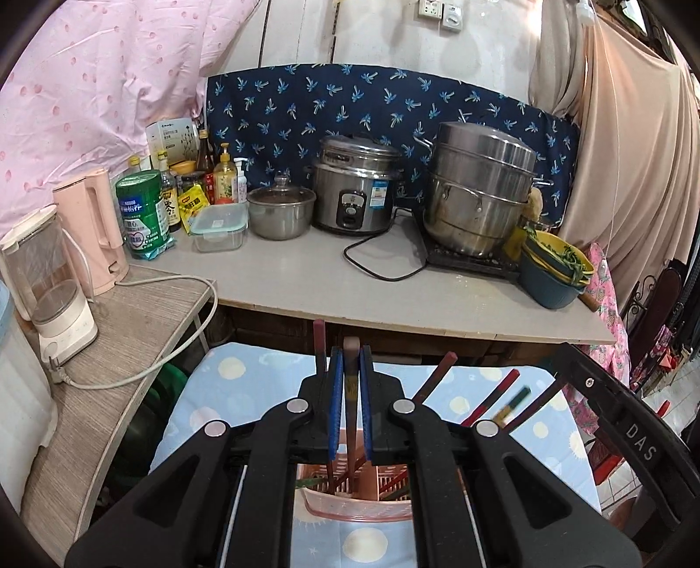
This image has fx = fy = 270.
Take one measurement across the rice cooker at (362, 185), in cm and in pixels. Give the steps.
Real size ≈ 23.3 cm
Edge pixels: (313, 183), (398, 188)
Apparent size = √((398 - 313)² + (188 - 183)²) = 85 px
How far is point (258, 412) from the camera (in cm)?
33.5
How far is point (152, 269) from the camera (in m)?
0.47
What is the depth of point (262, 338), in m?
0.66
